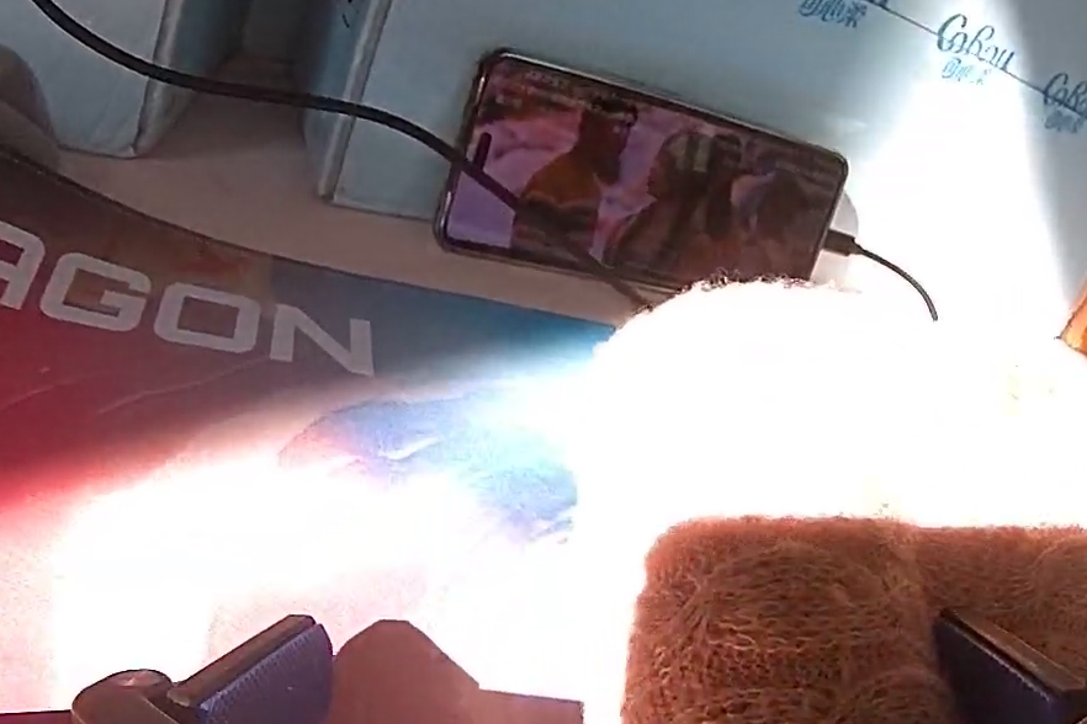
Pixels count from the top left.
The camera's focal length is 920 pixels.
> Could a parallel gripper set to 10 cm close around the phone? Reply YES or NO.
YES
> camera to the phone distance pls
Report lengths in centimetres.
34.6 cm
